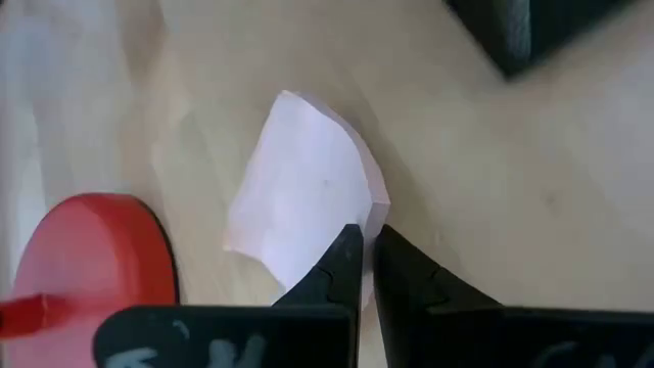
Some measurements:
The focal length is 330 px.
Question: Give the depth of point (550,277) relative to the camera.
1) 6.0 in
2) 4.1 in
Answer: 2)

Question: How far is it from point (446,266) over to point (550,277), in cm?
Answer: 3.2 cm

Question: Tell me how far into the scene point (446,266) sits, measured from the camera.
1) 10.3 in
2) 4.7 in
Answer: 2)

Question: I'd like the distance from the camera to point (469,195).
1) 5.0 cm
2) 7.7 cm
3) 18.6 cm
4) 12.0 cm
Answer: 4)

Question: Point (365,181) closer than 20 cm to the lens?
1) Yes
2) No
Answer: 1)

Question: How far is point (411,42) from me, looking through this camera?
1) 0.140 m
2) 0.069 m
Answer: 1)

